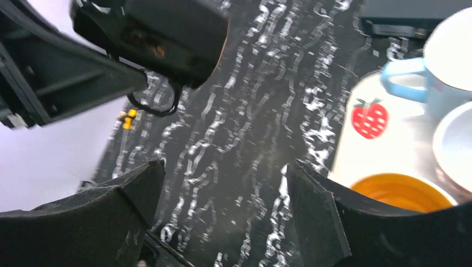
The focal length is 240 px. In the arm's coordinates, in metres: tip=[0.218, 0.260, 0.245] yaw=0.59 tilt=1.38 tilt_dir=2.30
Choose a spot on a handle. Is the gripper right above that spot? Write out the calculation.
Handle: at (403, 67)
Going straight down, the gripper lands at: (328, 211)
Error right in the picture ≈ 0.121 m
Error up in the picture ≈ 0.109 m
Picture right, in the arm's axes = (cos(yaw), sin(yaw)) = (cos(0.59), sin(0.59)) = (0.831, 0.556)
Picture up, in the arm's axes = (-sin(yaw), cos(yaw)) = (-0.556, 0.831)
Move = error right * picture right + error up * picture up = 0.121 * (0.831, 0.556) + 0.109 * (-0.556, 0.831) = (0.040, 0.158) m
Goal = tip + move = (0.218, 0.260) + (0.040, 0.158) = (0.258, 0.418) m
Length of the move = sqrt(0.040^2 + 0.158^2) = 0.163 m
Lined up (within 0.02 m)? 0.163 >= 0.02, so no
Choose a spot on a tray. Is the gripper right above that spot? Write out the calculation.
Tray: at (392, 148)
Going straight down, the gripper lands at: (328, 211)
Error right in the picture ≈ 0.092 m
Error up in the picture ≈ 0.066 m
Picture right, in the arm's axes = (cos(yaw), sin(yaw)) = (cos(0.59), sin(0.59)) = (0.831, 0.556)
Picture up, in the arm's axes = (-sin(yaw), cos(yaw)) = (-0.556, 0.831)
Move = error right * picture right + error up * picture up = 0.092 * (0.831, 0.556) + 0.066 * (-0.556, 0.831) = (0.040, 0.106) m
Goal = tip + move = (0.218, 0.260) + (0.040, 0.106) = (0.258, 0.366) m
Length of the move = sqrt(0.040^2 + 0.106^2) = 0.113 m
Lined up (within 0.02 m)? 0.113 >= 0.02, so no
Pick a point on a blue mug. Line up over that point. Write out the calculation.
Blue mug: at (443, 97)
Going straight down, the gripper lands at: (328, 211)
Error right in the picture ≈ 0.140 m
Error up in the picture ≈ 0.072 m
Picture right, in the arm's axes = (cos(yaw), sin(yaw)) = (cos(0.59), sin(0.59)) = (0.831, 0.556)
Picture up, in the arm's axes = (-sin(yaw), cos(yaw)) = (-0.556, 0.831)
Move = error right * picture right + error up * picture up = 0.140 * (0.831, 0.556) + 0.072 * (-0.556, 0.831) = (0.076, 0.138) m
Goal = tip + move = (0.218, 0.260) + (0.076, 0.138) = (0.294, 0.398) m
Length of the move = sqrt(0.076^2 + 0.138^2) = 0.158 m
Already lined up (within 0.02 m)? 0.158 >= 0.02, so no
